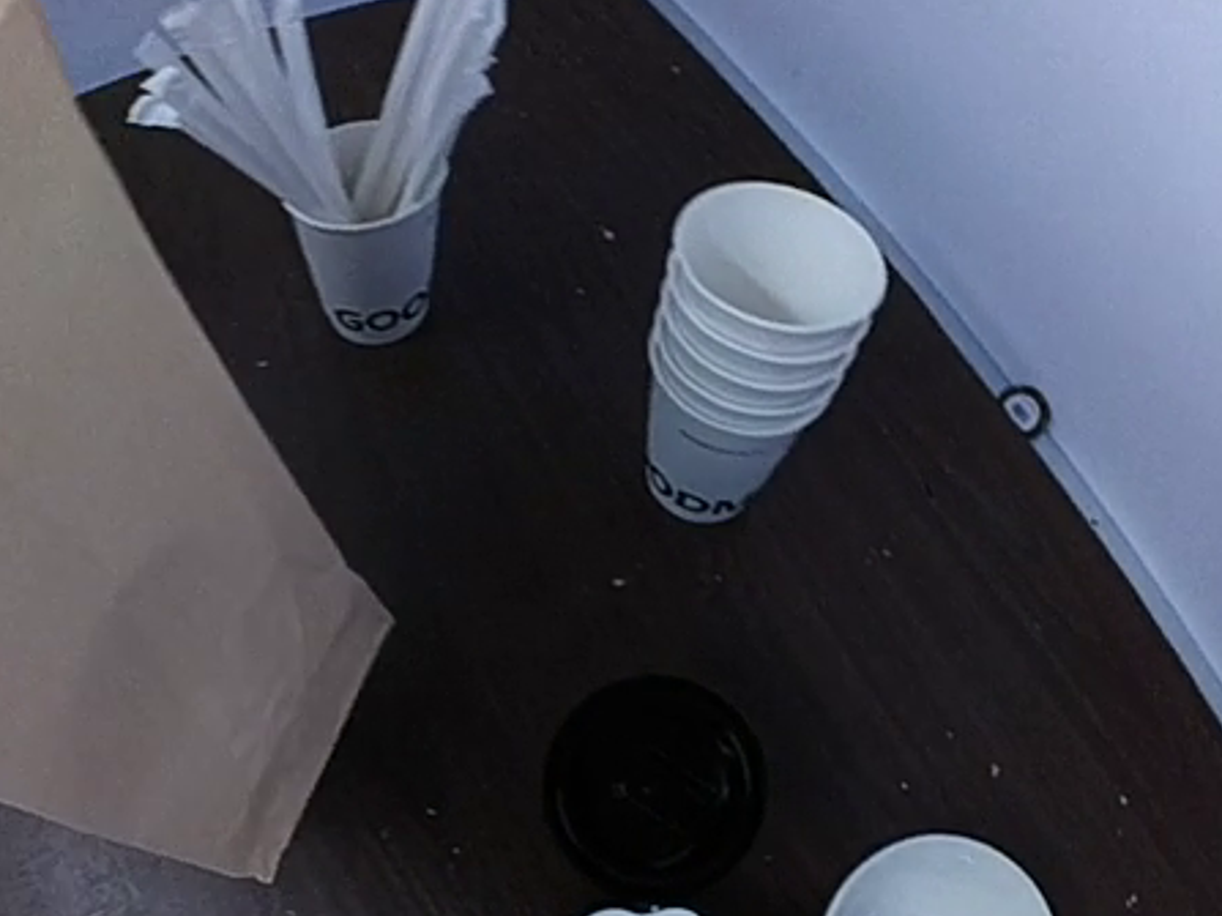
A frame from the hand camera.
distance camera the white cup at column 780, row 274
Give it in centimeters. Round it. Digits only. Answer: 39
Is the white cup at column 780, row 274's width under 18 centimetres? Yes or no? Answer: yes
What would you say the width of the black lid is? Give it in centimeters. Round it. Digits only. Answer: 9
